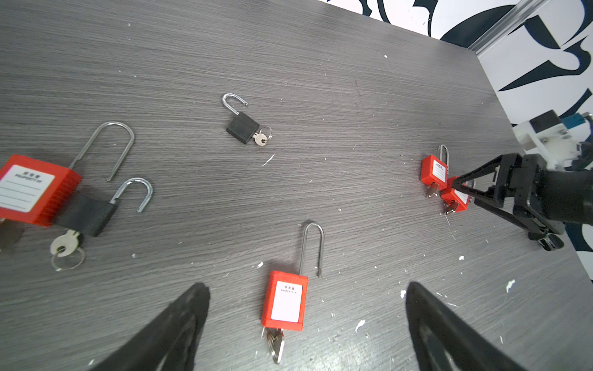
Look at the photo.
Making a collage where they overlap and the real depth order is kept, which of the small black padlock near (244,128) or the key near (66,241) goes in front? the key
After giving the photo a quarter turn to the right, is the gripper above or below the small black padlock near (244,128)? below
In image pixel coordinates, with x growing rightward, does the key near (66,241) have a larger x value than the red padlock near (283,316)? no
Counting pixel rows from the top of the image, which of the key near (66,241) or the small black padlock near (244,128) has the lower row index? the small black padlock
If every pixel's x is replaced by image width minus x, does the red padlock near (283,316) then sit to the left or right of the key near (66,241)? left
